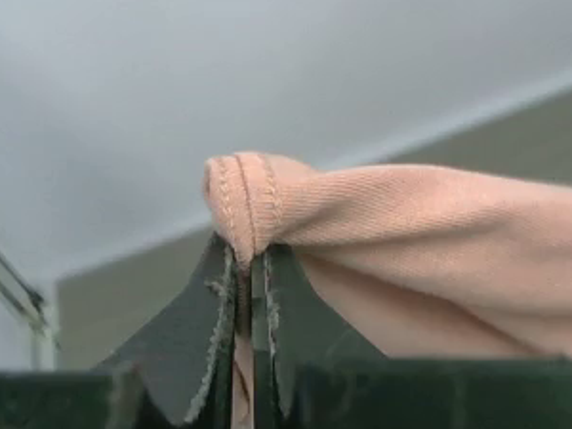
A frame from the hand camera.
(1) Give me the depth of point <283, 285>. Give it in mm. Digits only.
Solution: 113
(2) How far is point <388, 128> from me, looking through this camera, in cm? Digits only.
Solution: 86.4
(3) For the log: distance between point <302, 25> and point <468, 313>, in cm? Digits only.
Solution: 59.5
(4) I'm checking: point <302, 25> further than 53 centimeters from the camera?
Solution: Yep.
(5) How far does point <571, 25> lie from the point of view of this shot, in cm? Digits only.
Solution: 82.9
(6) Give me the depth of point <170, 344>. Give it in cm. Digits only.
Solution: 8.9
